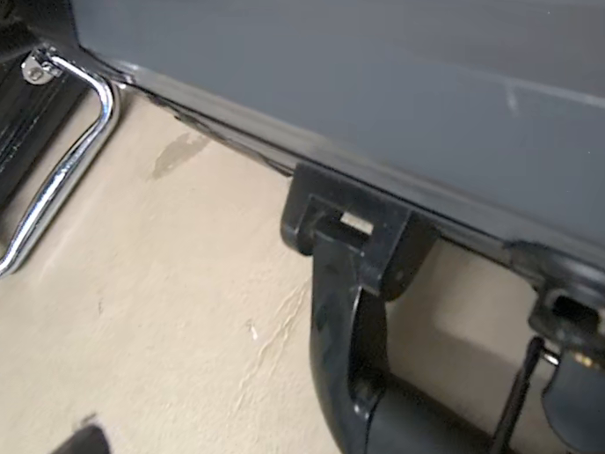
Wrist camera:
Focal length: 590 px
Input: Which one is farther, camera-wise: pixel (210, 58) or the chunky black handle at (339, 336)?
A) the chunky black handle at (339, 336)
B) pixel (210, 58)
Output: A) the chunky black handle at (339, 336)
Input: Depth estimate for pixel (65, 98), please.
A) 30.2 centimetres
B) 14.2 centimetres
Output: A) 30.2 centimetres
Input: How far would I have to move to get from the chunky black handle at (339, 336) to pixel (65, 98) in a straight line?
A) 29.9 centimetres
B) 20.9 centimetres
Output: B) 20.9 centimetres
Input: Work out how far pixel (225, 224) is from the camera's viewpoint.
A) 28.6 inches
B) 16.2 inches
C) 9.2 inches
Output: C) 9.2 inches
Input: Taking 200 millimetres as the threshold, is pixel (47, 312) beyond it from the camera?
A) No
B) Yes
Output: B) Yes
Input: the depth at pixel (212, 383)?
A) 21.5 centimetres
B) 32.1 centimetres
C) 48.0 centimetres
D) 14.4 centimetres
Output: A) 21.5 centimetres
